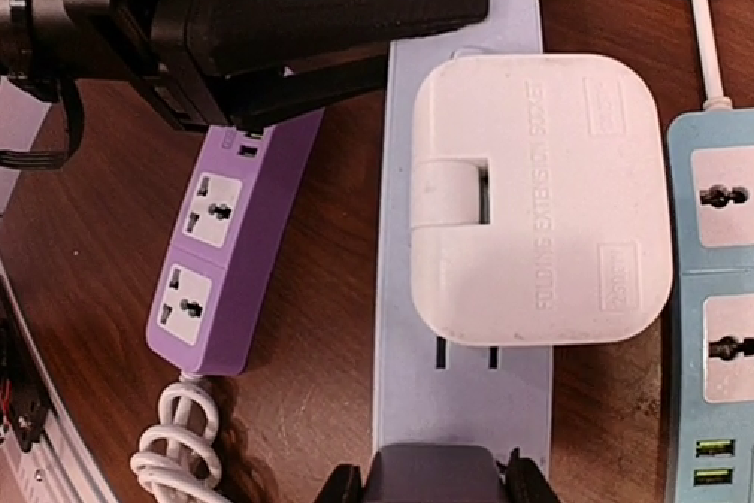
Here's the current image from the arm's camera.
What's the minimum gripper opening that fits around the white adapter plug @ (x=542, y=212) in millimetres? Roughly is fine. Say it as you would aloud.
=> fifty-two millimetres
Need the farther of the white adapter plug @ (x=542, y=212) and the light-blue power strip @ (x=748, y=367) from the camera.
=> the light-blue power strip
